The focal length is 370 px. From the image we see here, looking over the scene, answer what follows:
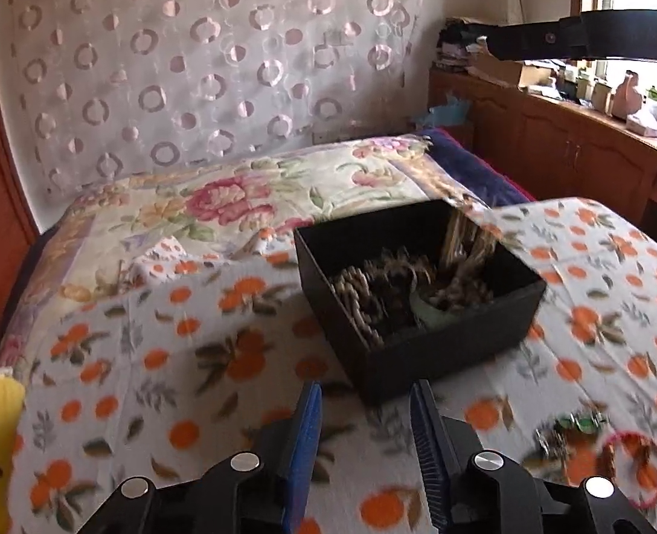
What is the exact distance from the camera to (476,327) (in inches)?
7.74

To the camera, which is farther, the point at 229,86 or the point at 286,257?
the point at 229,86

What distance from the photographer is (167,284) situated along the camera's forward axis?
32.5cm

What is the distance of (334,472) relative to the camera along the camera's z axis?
0.582ft

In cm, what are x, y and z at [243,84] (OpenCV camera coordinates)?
(-47.9, -98.7, 181.0)

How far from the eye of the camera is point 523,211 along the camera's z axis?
39.6cm

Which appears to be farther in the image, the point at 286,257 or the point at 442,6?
the point at 442,6

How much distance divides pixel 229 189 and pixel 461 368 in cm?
104.6

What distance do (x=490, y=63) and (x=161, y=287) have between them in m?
1.92

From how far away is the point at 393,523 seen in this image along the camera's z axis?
0.494ft

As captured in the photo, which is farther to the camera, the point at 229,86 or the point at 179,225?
the point at 229,86

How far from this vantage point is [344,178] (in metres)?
1.14

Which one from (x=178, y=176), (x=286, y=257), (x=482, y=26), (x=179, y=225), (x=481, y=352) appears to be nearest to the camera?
(x=481, y=352)

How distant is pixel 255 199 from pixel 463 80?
1.47m

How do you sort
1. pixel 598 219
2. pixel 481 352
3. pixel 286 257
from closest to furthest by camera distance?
pixel 481 352, pixel 286 257, pixel 598 219

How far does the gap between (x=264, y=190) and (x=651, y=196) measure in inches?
52.95

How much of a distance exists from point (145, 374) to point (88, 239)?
0.88m

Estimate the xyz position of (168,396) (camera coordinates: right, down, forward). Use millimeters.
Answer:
(-110, 84, 224)

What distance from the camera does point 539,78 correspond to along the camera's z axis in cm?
144.0

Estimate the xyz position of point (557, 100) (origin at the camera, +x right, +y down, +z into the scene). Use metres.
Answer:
(1.029, -0.805, 1.360)

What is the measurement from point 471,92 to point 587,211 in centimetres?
168.4

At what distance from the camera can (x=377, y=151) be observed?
1320mm

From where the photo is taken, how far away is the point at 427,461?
0.08 m
